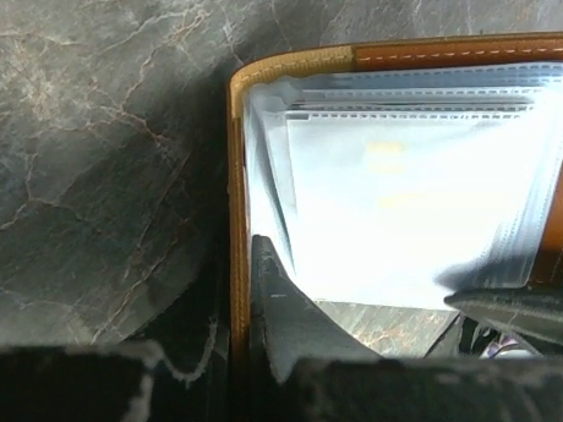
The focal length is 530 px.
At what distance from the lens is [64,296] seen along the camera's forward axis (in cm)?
11.8

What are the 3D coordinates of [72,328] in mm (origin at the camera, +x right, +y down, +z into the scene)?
(-50, 28, 125)

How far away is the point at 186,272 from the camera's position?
14.6cm

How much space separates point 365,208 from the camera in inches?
5.97

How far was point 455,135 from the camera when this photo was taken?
126 millimetres

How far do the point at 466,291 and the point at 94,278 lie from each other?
11.5 centimetres

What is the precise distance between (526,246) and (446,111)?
0.064 meters

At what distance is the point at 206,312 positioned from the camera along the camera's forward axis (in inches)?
3.57

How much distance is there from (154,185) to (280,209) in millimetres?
42

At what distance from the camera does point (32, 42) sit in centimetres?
8.9

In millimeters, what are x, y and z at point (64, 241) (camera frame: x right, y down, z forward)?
(-47, 7, 112)

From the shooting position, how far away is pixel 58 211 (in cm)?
10.8

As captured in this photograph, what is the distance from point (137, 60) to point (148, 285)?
6.0 cm

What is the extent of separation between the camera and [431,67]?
116 mm

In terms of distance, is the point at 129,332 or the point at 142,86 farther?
the point at 129,332

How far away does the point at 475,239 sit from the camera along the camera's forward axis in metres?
0.161

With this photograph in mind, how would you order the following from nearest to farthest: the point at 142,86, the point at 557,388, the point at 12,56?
the point at 557,388 → the point at 12,56 → the point at 142,86

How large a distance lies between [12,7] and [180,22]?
0.035 m

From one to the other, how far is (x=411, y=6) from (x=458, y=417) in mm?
165

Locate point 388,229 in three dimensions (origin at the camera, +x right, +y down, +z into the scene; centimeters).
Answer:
(3.1, 0.5, 15.8)

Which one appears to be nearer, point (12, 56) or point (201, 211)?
point (12, 56)

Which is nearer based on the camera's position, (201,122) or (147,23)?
(147,23)

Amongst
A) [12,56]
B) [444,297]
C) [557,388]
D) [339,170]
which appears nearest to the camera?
[557,388]
